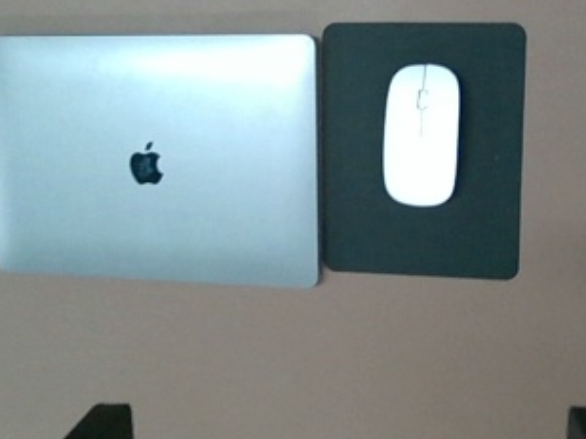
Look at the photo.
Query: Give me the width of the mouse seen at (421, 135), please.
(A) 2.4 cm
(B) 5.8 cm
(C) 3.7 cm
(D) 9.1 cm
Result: B
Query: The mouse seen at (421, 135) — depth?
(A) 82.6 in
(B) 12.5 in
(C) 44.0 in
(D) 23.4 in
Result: D
